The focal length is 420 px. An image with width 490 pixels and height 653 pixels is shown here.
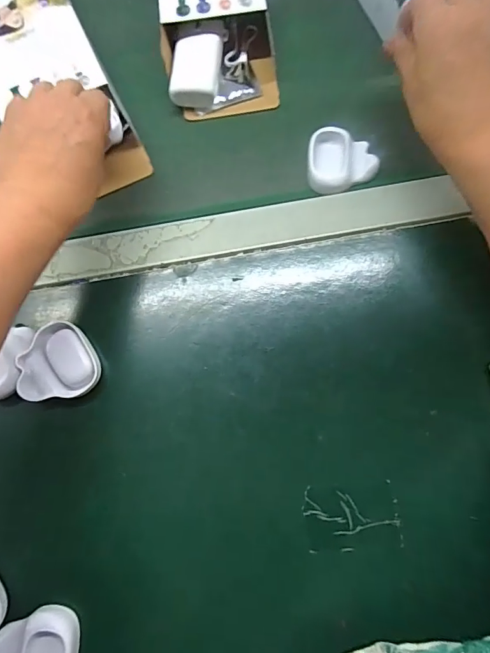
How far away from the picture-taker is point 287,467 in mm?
327

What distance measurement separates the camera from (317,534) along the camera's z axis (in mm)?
316

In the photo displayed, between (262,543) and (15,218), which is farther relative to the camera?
(262,543)

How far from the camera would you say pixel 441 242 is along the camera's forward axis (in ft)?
1.179

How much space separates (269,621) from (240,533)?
5.9cm

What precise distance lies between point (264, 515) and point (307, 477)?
4.2 centimetres

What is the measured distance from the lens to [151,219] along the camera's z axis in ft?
1.248

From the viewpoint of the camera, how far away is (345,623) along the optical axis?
0.975 feet

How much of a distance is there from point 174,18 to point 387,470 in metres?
0.422

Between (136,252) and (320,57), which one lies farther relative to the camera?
(320,57)

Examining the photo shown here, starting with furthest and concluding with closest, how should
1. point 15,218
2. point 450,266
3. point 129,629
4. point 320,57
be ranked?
point 320,57 > point 450,266 > point 129,629 > point 15,218

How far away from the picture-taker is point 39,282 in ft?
1.186

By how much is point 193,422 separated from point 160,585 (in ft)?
0.381

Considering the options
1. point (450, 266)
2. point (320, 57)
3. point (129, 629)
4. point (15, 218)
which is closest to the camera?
point (15, 218)

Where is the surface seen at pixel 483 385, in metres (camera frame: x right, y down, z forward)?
(0.184, 0.045, 0.335)

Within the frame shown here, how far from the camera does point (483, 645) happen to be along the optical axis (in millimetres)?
224

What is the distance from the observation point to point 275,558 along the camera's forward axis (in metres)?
0.313

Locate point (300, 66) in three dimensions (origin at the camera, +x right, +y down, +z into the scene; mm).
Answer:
(56, -261, 417)

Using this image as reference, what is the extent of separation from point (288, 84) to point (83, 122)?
22.6cm

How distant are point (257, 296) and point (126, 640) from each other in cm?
27.0

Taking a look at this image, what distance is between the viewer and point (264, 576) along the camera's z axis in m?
0.312

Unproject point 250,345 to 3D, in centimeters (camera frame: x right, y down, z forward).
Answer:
(0.5, 1.6, 34.8)
